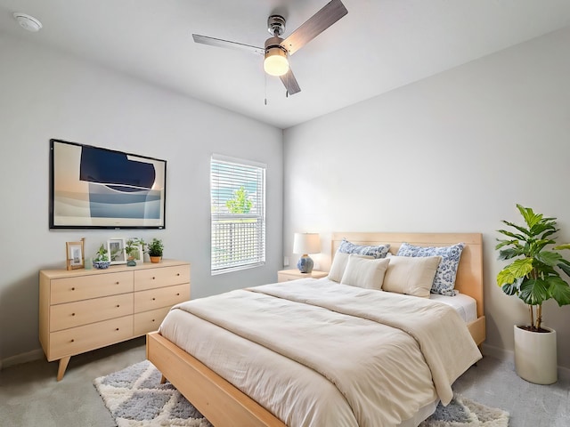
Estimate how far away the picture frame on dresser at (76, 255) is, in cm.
265.8
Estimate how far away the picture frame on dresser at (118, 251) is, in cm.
296.3
